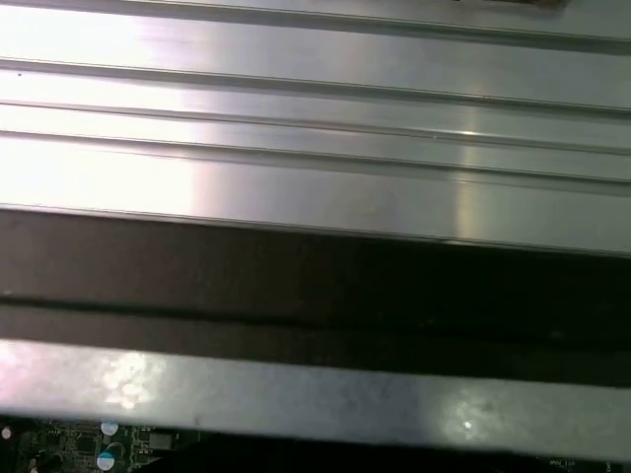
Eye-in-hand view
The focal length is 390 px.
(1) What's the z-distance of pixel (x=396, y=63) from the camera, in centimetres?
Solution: roughly 21.6 cm
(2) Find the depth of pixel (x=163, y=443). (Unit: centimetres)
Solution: roughly 17.7 cm
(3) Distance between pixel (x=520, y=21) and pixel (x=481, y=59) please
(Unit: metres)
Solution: roughly 0.031 m
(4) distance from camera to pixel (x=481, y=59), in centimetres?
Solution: roughly 21.6 cm
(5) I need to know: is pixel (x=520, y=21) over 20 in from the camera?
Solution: no
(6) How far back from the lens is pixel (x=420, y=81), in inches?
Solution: roughly 8.5 in
